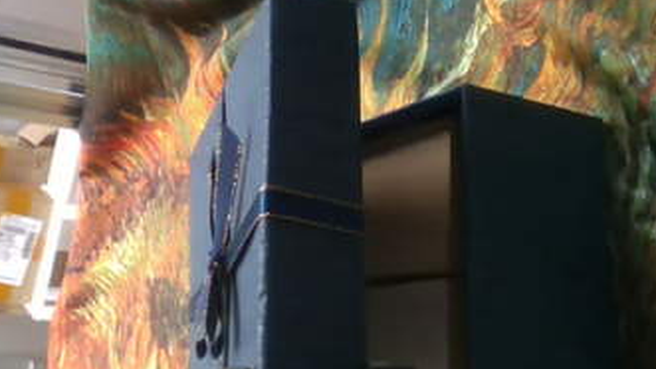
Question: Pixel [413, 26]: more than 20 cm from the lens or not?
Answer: yes

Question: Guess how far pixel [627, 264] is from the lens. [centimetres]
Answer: 33.1

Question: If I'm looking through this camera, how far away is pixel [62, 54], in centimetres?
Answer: 188.9

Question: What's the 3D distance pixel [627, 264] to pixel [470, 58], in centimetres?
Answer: 13.3

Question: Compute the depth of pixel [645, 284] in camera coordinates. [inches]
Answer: 12.7

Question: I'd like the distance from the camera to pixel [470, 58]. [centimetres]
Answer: 42.2

